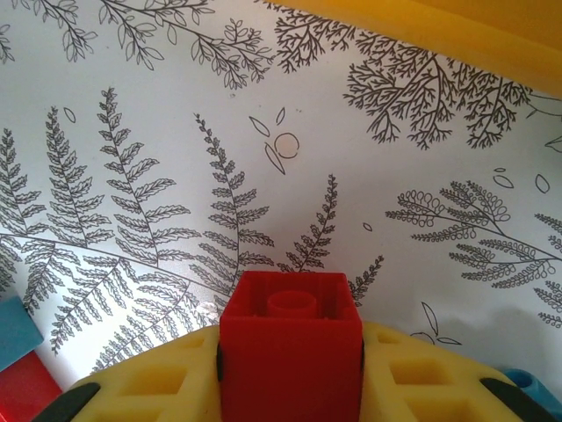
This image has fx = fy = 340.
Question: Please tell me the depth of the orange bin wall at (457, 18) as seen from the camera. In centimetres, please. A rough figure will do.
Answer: Looks like 6 centimetres.

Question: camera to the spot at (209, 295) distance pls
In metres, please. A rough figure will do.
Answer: It's 0.11 metres away.

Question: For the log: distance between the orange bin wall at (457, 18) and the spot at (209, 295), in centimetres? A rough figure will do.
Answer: Straight line: 10 centimetres.

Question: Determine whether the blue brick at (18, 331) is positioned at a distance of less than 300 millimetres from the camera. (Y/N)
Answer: Y

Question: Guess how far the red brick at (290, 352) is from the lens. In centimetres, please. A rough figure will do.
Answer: About 8 centimetres.

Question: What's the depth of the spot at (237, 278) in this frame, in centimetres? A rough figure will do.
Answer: The depth is 11 centimetres.

